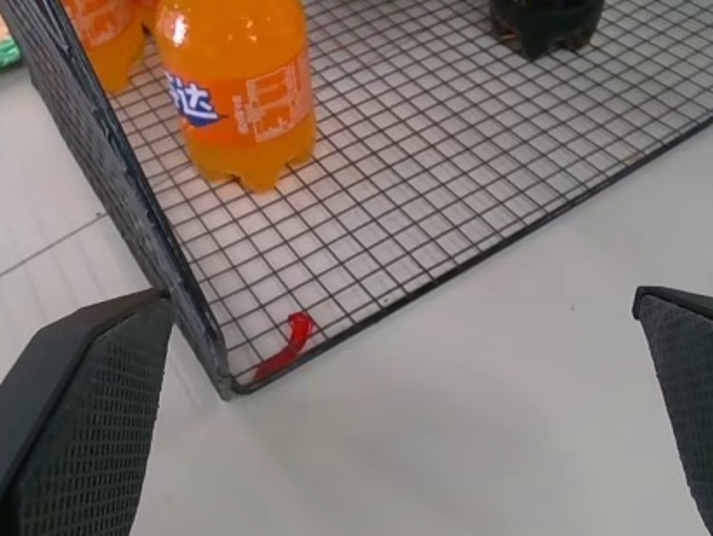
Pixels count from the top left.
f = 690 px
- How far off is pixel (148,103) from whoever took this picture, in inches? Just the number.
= 14.5
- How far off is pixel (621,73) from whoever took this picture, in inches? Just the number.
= 14.0
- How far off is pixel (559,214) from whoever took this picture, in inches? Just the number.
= 11.6
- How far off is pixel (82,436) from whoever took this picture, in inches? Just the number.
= 2.8
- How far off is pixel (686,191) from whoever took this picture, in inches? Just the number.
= 11.7
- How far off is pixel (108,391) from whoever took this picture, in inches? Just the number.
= 3.1
